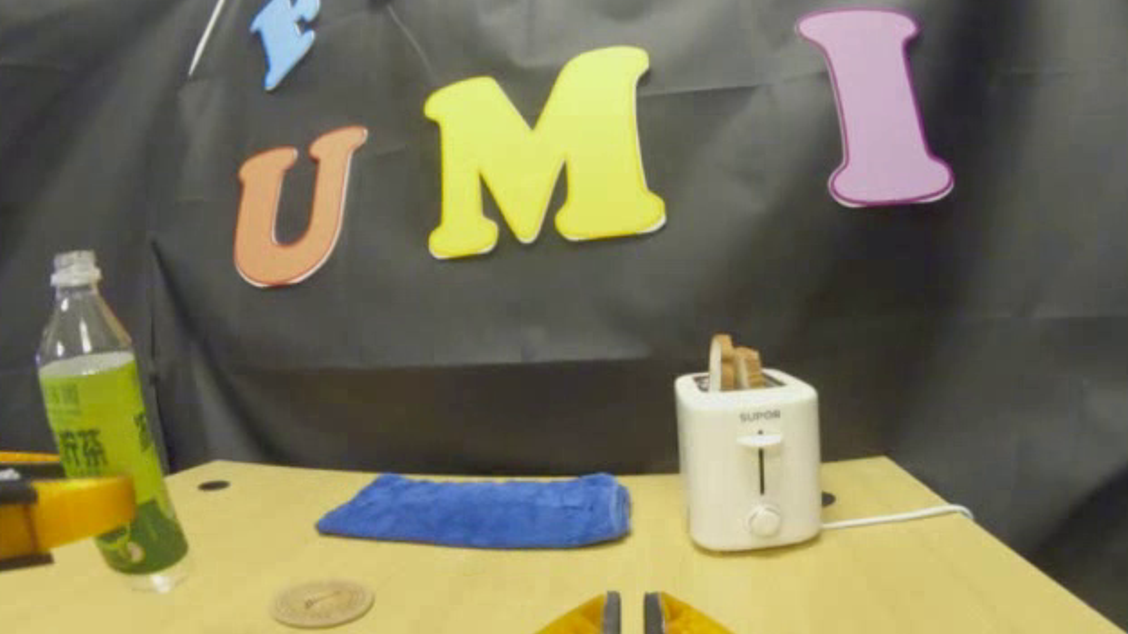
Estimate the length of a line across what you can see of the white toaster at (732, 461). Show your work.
Actual size ≈ 12.8 cm
Opposite edges: (680, 463), (819, 458)
Size in the image = √((819 − 680)² + (463 − 458)²) = 139 px
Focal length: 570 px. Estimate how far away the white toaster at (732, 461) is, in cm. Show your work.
Depth = focal length × actual size / size in the image = 570 × 12.8 / 139 = 52.5 cm
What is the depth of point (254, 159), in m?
0.894
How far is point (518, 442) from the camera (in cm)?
79.5
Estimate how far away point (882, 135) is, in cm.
62.8
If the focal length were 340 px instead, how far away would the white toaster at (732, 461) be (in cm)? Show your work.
Depth = focal length × actual size / size in the image = 340 × 12.8 / 139 = 31.3 cm
